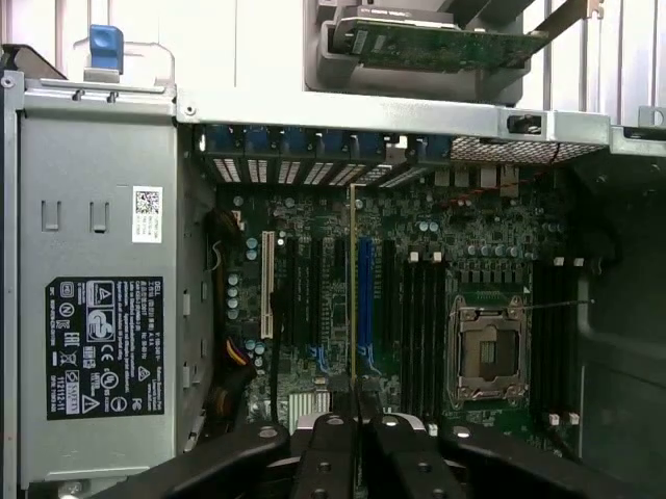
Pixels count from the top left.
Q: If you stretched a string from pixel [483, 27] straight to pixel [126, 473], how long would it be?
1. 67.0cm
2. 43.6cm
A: 2. 43.6cm
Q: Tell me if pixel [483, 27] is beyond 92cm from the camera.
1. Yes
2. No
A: 2. No
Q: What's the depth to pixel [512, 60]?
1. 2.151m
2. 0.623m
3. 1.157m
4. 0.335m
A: 4. 0.335m
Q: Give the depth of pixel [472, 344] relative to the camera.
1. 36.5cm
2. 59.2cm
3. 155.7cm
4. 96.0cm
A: 1. 36.5cm
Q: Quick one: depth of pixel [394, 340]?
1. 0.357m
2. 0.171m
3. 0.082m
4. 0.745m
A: 1. 0.357m
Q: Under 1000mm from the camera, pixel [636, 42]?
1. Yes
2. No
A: 1. Yes
